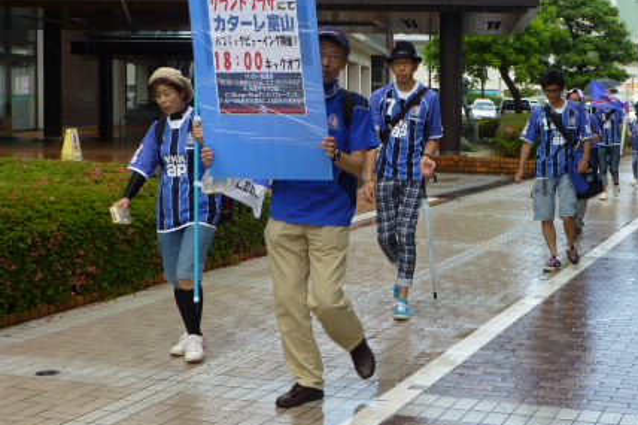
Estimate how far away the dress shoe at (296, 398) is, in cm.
517.4
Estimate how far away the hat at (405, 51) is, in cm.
735.8
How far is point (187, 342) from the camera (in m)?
6.266
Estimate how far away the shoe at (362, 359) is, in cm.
550.0
